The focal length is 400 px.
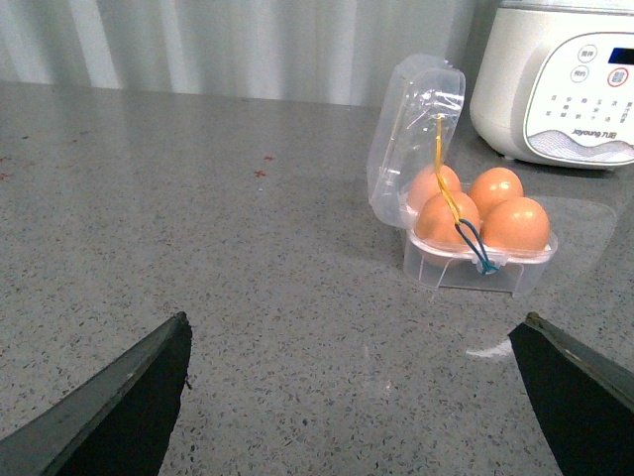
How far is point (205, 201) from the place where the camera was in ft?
1.191

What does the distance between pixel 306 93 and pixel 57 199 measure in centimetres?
48.4

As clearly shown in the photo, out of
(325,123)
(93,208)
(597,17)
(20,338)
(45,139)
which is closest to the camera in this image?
(20,338)

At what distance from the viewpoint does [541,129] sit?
0.437 m

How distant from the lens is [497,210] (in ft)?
0.853

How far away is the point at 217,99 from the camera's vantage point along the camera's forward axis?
2.358 ft

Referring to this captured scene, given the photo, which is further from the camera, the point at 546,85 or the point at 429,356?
the point at 546,85

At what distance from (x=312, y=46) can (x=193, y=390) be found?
0.638 m

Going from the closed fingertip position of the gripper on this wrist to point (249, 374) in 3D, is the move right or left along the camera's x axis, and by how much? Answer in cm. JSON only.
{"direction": "left", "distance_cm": 4.3}

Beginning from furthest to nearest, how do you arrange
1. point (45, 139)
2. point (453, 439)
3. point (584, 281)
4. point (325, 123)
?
point (325, 123)
point (45, 139)
point (584, 281)
point (453, 439)

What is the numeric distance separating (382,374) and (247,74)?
0.646 m

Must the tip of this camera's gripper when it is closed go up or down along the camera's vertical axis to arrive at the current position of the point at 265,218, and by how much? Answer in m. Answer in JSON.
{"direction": "up", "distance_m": 0.043}

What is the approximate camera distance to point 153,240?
0.999 ft

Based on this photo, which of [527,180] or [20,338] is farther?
[527,180]

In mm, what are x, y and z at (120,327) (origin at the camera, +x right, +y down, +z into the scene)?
(-112, 48, 225)

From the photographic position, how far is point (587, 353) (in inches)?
3.23

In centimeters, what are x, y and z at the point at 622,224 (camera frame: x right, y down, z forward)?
(29.4, -1.9, 37.6)

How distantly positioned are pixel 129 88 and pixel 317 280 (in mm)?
666

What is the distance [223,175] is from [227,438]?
0.978ft

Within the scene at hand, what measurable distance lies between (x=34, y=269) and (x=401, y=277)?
0.253m

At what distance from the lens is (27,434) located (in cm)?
6.1

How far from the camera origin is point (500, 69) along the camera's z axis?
0.467 metres

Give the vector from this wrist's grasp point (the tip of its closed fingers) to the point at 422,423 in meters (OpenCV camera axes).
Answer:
(0.041, 0.062, 0.082)

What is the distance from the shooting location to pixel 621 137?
16.78 inches

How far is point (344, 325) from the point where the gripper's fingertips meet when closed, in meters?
0.137

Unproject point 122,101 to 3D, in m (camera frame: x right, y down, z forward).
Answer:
(-0.333, -0.245, 0.675)

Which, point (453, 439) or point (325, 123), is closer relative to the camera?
point (453, 439)
